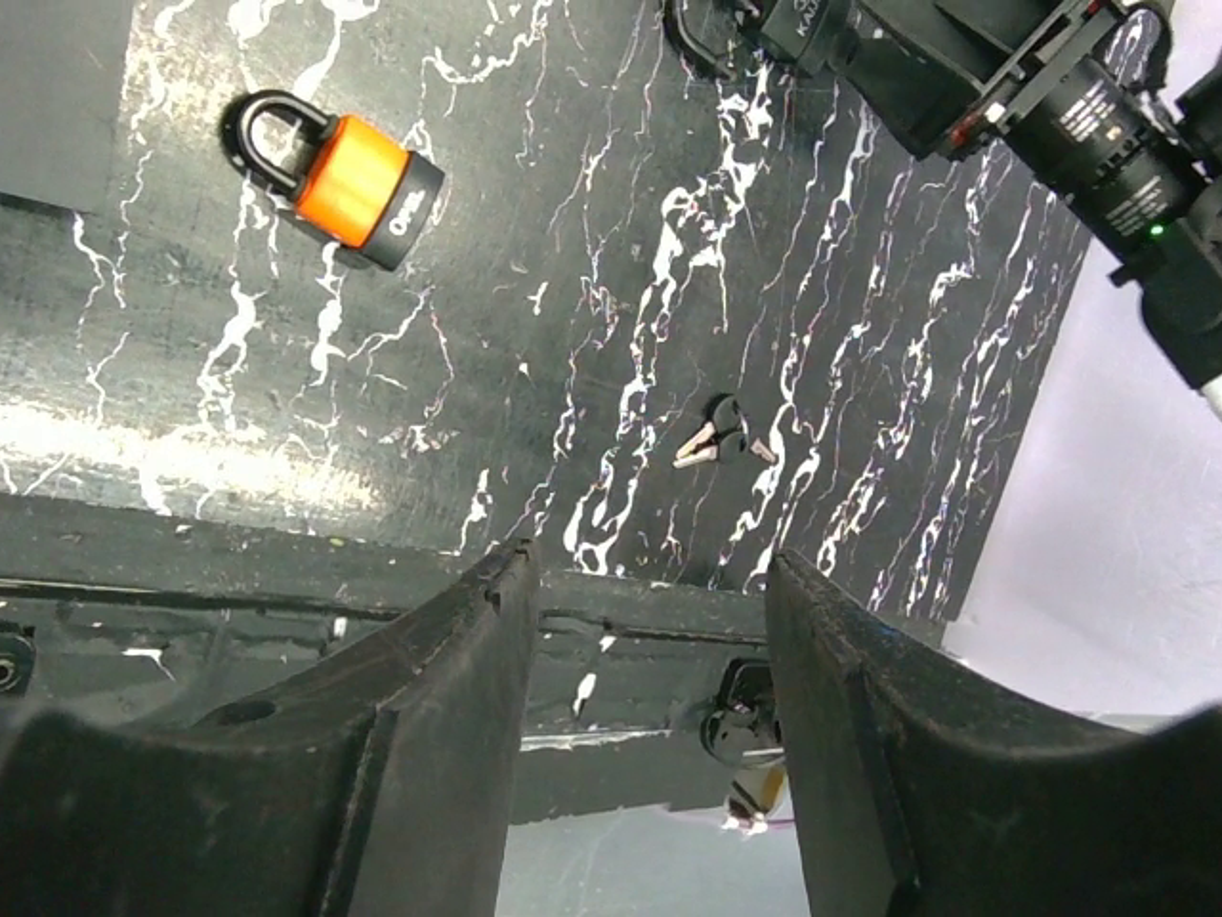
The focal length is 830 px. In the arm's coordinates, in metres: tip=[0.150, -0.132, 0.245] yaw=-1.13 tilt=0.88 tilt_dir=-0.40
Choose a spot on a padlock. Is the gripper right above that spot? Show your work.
Padlock: at (363, 191)
Where the gripper would land: (240, 361)
Offset right in the image ≈ 0.045 m
Offset up in the image ≈ 0.062 m
Image right, in the arm's axes = (cos(yaw), sin(yaw)) = (cos(-1.13), sin(-1.13)) = (0.427, -0.904)
Image up, in the arm's axes = (-sin(yaw), cos(yaw)) = (0.904, 0.427)
Move = offset right × image right + offset up × image up = 0.045 × (0.427, -0.904) + 0.062 × (0.904, 0.427) = (0.075, -0.014) m
Target = tip + move = (0.150, -0.132) + (0.075, -0.014) = (0.225, -0.146) m
Length of the move = √(0.075² + (-0.014)²) = 0.076 m
Lined up (within 0.02 m)? 0.076 ≥ 0.02, so no
